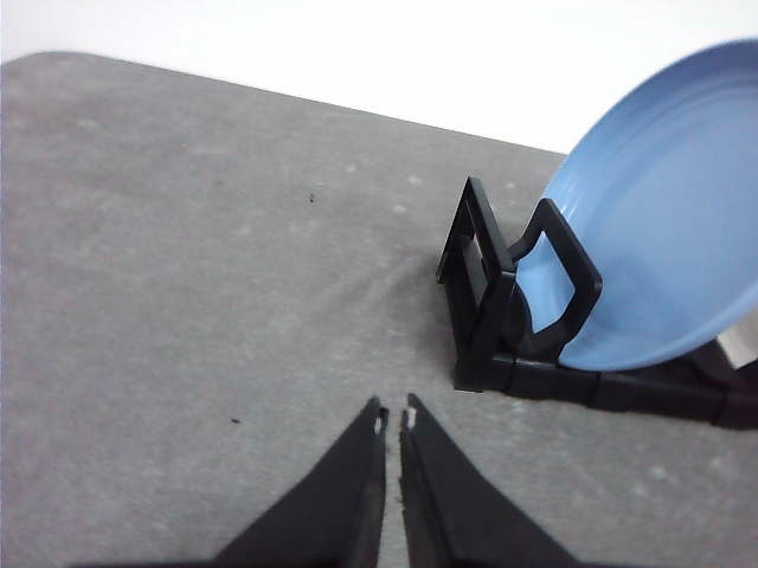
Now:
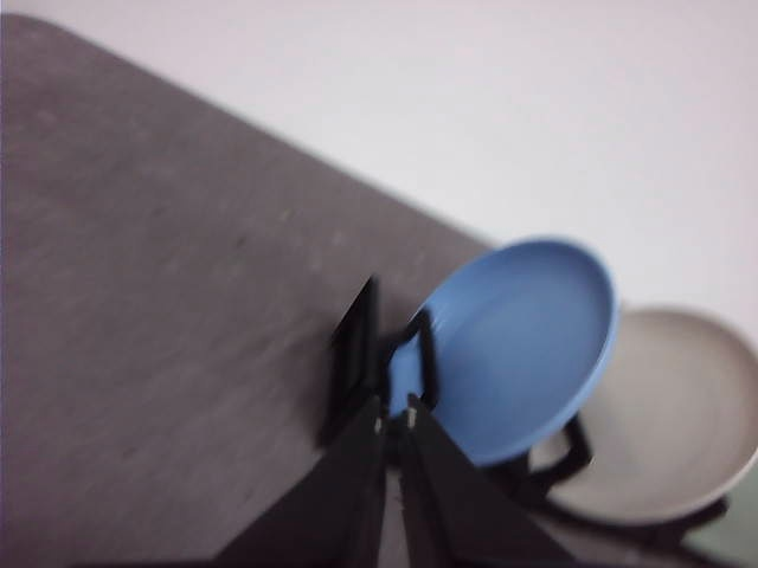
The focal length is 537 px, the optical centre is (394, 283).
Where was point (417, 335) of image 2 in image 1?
[542, 236]
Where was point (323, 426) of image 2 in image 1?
[458, 359]
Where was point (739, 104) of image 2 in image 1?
out of view
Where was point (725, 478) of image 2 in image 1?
out of view
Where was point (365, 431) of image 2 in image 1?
on the gripper
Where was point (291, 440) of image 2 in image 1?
[424, 381]
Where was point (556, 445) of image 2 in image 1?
[753, 332]
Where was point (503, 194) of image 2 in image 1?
[588, 96]
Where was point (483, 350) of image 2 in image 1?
[633, 229]
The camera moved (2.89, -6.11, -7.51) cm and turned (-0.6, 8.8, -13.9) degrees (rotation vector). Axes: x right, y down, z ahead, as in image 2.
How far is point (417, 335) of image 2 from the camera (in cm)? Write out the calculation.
In image 1: (542, 236)
Lens distortion: small
With the camera's turn undone = (542, 236) rotated by (0.6, -8.8, 13.9) degrees = (464, 258)
Parallax in y = 258 - 335 = -77 px
Pixels from centre = 258 - 283 = -25 px
Depth = (focal length * move down - pixels from centre * move ahead) / parallax = (537 * (-6.11) - (-25) * (-7.51)) / (-77) = (-3281.07 - 187.75) / (-77) = -3468.82 / (-77) = 45.0 cm
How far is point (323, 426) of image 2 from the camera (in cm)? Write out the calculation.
In image 1: (458, 359)
Lens distortion: small
With the camera's turn undone = (458, 359) rotated by (0.6, -8.8, 13.9) degrees = (357, 356)
Parallax in y = 356 - 426 = -70 px
Pixels from centre = 356 - 283 = 73 px
Depth = (focal length * move down - pixels from centre * move ahead) / parallax = (537 * (-6.11) - 73 * (-7.51)) / (-70) = (-3281.07 - (-548.23)) / (-70) = -2732.84 / (-70) = 39.0 cm
